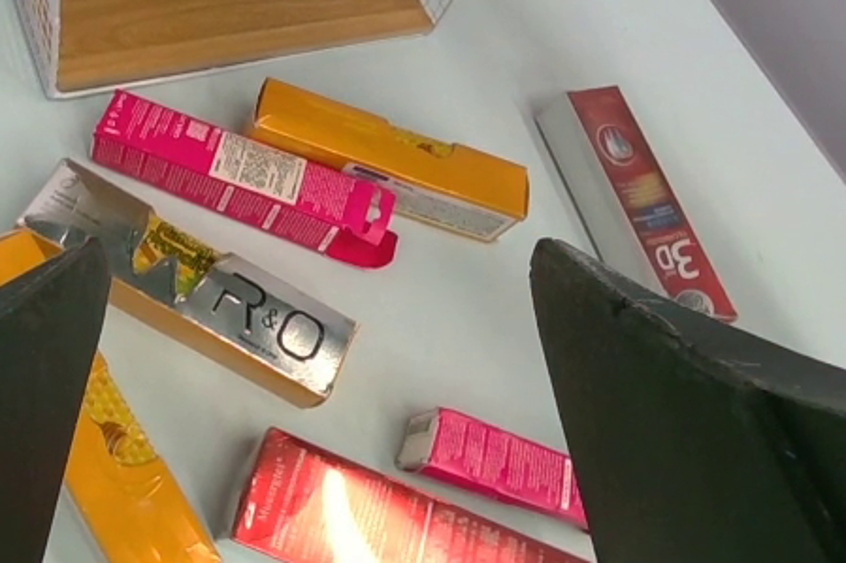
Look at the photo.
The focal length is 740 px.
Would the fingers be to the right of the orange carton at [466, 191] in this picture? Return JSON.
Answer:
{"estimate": false}
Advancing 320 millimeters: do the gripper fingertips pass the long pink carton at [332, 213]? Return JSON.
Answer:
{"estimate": true}
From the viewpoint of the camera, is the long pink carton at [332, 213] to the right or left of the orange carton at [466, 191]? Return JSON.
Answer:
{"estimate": "left"}
